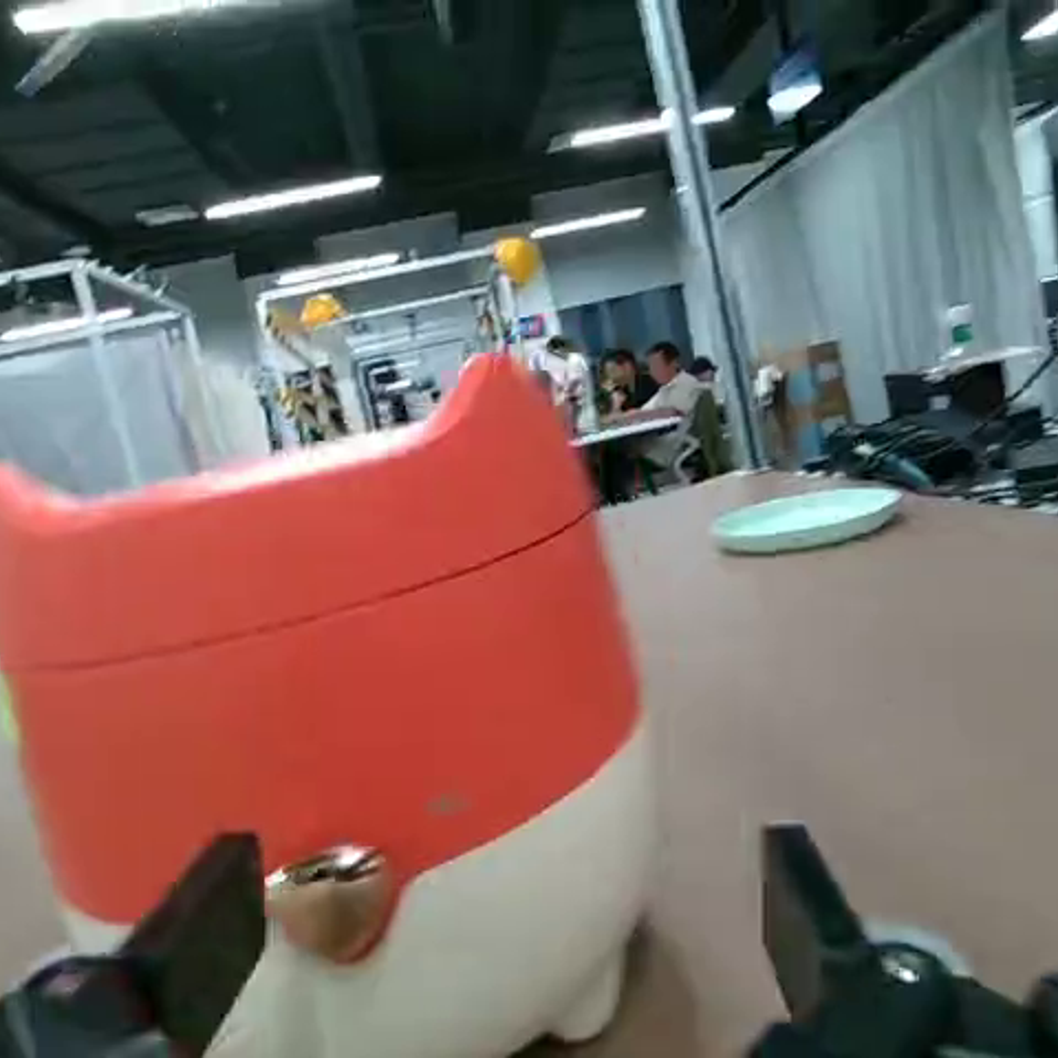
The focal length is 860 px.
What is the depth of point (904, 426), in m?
1.114
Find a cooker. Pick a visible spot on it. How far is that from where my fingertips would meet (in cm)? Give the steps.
Where the fingertips would meet: at (520, 831), depth: about 15.6 cm
Cooker: at (333, 730), depth: about 18.5 cm
Forward = object depth - fingertip depth = 18.5 - 15.6 = 2.9 cm
Right of the fingertips: about -4.2 cm
Down from the fingertips: about -1.2 cm
Straight-line distance = sqrt(forward^2 + right^2 + down^2) = sqrt(2.9^2 + (-4.2)^2 + (-1.2)^2) = 5.2 cm
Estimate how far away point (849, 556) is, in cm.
72.8
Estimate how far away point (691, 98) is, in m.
1.311
